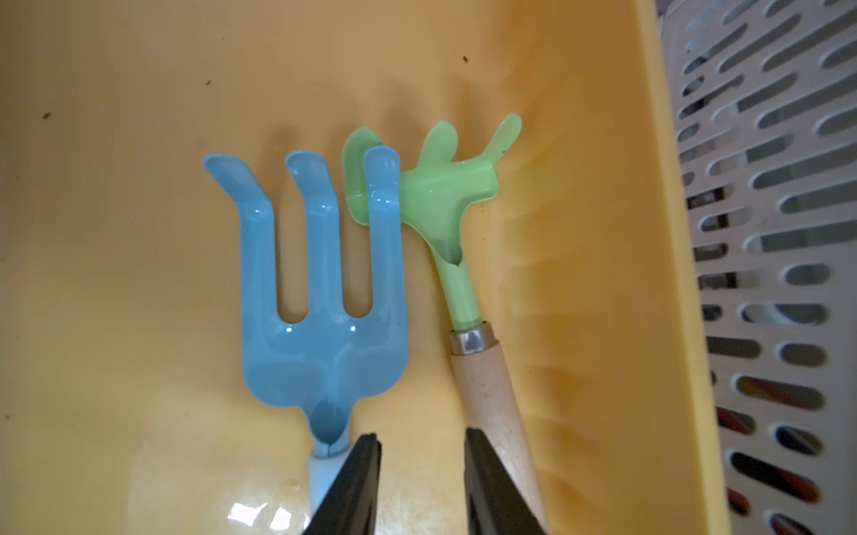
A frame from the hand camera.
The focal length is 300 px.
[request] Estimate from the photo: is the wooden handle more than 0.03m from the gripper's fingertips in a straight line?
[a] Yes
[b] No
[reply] a
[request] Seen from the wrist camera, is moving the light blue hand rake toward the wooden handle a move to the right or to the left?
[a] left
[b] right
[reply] b
